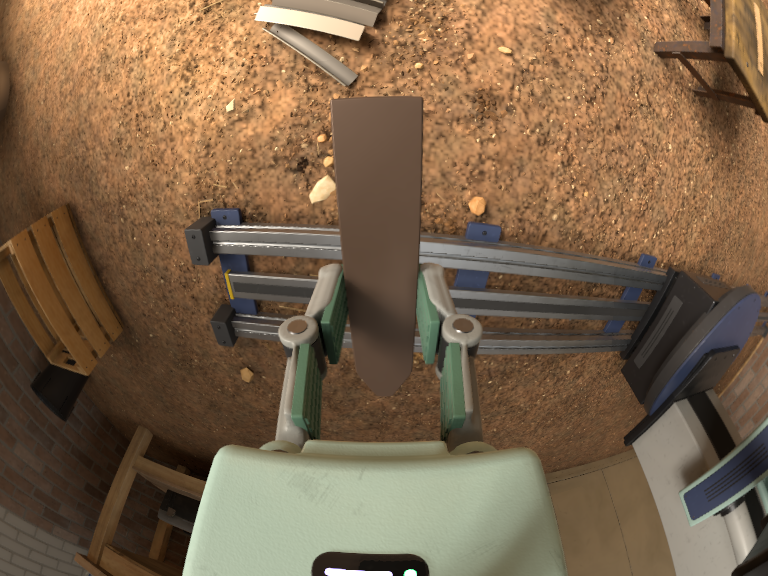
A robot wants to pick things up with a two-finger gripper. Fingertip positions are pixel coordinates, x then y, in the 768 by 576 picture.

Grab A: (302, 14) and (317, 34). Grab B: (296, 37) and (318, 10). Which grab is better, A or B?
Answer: B

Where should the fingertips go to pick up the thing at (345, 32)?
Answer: [[304, 37], [315, 11]]

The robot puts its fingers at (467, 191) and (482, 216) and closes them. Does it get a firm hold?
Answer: Yes

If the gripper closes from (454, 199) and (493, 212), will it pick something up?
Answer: Yes

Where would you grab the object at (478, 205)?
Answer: [[468, 191], [477, 217]]

